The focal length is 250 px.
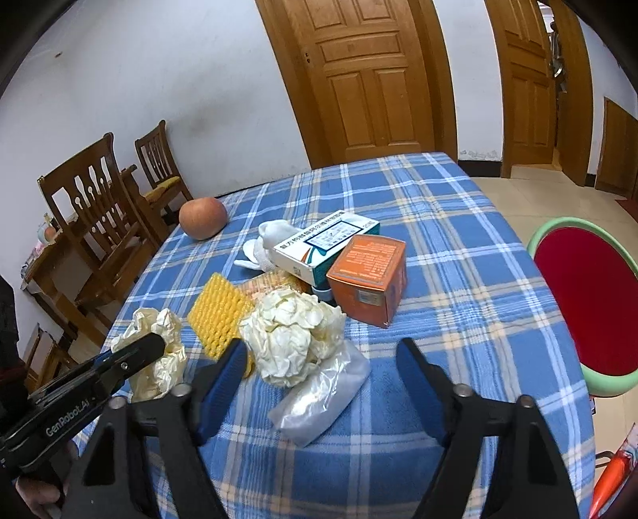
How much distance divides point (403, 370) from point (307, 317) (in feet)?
0.169

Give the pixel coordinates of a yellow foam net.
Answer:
[219,315]

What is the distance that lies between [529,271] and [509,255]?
1.06 inches

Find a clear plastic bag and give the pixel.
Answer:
[323, 399]

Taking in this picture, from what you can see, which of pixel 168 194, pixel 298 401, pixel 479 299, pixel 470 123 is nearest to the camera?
pixel 298 401

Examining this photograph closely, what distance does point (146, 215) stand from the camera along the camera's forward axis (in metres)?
1.055

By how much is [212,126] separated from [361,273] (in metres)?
1.737

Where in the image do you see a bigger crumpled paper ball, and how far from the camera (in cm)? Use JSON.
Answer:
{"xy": [291, 335], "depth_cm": 11.4}

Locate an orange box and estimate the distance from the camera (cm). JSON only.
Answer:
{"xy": [369, 274], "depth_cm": 15.8}

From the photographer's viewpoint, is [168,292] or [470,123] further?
[470,123]

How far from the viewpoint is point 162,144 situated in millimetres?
1323

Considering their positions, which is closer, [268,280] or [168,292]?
[268,280]

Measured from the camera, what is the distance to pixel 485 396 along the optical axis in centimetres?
11.6

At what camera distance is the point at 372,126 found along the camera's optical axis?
1.431 meters

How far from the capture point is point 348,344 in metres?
0.139

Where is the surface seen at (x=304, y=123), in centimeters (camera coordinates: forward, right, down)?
(130.0, -9.7, -95.6)

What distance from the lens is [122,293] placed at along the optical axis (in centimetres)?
74.8

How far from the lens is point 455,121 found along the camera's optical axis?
1.086 metres

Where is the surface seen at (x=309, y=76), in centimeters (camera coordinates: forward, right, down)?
(121.6, -6.9, -133.4)

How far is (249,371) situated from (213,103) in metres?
1.720

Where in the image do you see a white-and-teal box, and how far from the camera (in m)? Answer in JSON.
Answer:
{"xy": [323, 248], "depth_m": 0.191}

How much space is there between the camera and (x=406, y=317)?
17.7 centimetres
